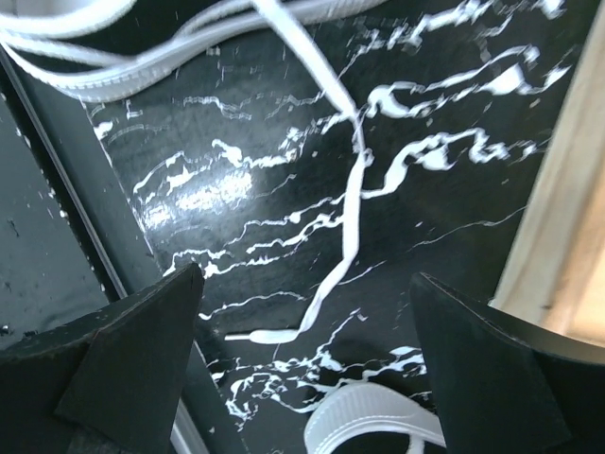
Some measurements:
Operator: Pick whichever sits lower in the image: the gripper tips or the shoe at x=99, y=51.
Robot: the gripper tips
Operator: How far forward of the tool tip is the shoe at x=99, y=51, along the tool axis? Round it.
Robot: 3 inches
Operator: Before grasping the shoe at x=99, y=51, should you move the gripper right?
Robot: no
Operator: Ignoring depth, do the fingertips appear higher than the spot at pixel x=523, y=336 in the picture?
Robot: yes
